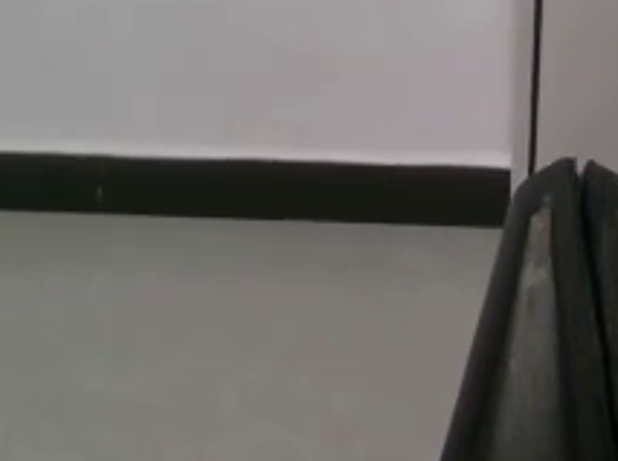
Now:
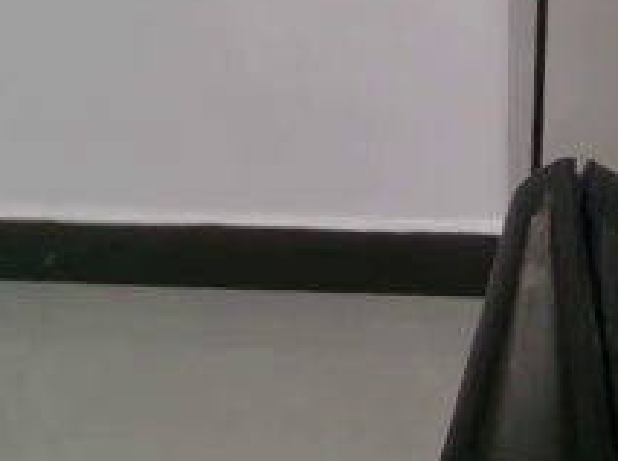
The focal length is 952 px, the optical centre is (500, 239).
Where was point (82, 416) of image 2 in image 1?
[133, 323]
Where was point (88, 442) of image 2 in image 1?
[139, 345]
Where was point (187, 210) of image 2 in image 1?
[224, 145]
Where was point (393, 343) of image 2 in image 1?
[405, 264]
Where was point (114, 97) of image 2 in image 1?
[165, 40]
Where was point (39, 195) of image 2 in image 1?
[93, 131]
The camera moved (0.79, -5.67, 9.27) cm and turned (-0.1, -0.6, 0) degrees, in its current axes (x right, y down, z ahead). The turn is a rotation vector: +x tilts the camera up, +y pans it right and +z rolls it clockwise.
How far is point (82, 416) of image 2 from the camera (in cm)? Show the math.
In image 1: (133, 323)
Lens distortion: small
With the camera's turn undone = (133, 323) rotated by (0.1, 0.6, 0) degrees = (144, 321)
Parallax in y = 321 - 416 = -95 px
Pixels from centre = 321 - 239 = 82 px
Depth = (focal length * move down - pixels from centre * move ahead) / parallax = (952 * (-5.67) - 82 * 9.27) / (-95) = (-5397.84 - 760.14) / (-95) = -6157.98 / (-95) = 64.8 cm
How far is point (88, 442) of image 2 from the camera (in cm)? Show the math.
In image 1: (139, 345)
Lens distortion: small
With the camera's turn undone = (139, 345) rotated by (0.1, 0.6, 0) degrees = (150, 343)
Parallax in y = 343 - 442 = -99 px
Pixels from centre = 343 - 239 = 104 px
Depth = (focal length * move down - pixels from centre * move ahead) / parallax = (952 * (-5.67) - 104 * 9.27) / (-99) = (-5397.84 - 964.08) / (-99) = -6361.92 / (-99) = 64.3 cm
